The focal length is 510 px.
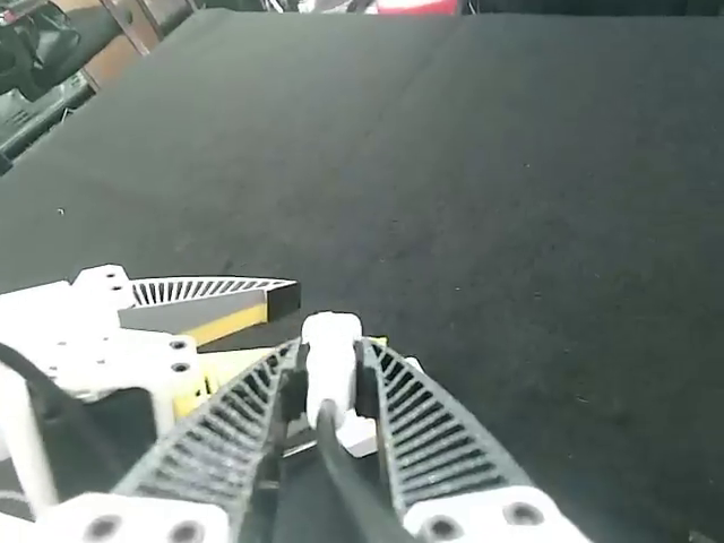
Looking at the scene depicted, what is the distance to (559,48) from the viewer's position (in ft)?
1.103

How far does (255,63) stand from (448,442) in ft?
1.339

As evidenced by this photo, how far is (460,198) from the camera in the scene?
0.974 ft

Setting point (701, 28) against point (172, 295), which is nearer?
point (172, 295)

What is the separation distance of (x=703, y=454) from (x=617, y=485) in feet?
0.116

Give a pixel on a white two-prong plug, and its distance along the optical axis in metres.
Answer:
(330,360), 0.121 metres

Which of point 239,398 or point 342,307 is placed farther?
point 342,307

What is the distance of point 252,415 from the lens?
97 millimetres

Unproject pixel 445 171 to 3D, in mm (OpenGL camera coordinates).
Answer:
(44, 61, -310)

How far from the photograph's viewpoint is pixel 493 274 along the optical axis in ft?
0.873

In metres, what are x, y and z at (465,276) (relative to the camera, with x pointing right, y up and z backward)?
(0.049, -0.002, -0.270)

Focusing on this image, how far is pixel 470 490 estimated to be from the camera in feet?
0.266

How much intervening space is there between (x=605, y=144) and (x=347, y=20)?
0.804 ft

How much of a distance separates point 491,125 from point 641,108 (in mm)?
84

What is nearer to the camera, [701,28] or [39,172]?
[701,28]

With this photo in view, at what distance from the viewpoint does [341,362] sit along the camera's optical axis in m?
0.121

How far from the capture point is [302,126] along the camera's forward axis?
1.210 feet

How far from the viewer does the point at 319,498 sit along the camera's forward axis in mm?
233
